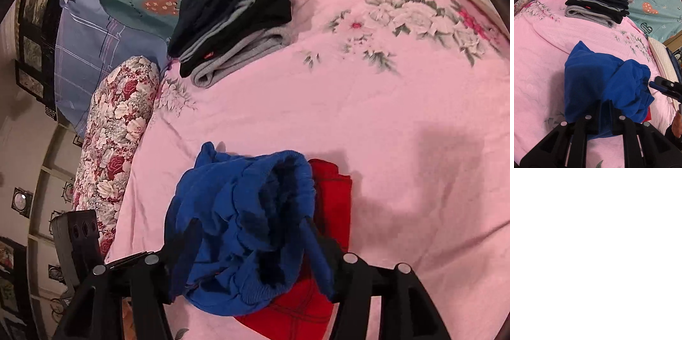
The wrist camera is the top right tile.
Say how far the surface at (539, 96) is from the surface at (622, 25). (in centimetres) They're about 52.4 cm apart.
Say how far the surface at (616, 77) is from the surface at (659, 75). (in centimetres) They're about 56.1 cm apart.
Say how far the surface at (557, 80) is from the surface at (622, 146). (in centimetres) They're about 20.3 cm apart.
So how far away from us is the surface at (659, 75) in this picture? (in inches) Roughly 18.3 in.
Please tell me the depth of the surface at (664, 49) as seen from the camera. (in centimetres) Close to 46.0 cm.
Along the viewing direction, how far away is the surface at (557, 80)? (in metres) The camera is 0.144 m from the surface at (557, 80).
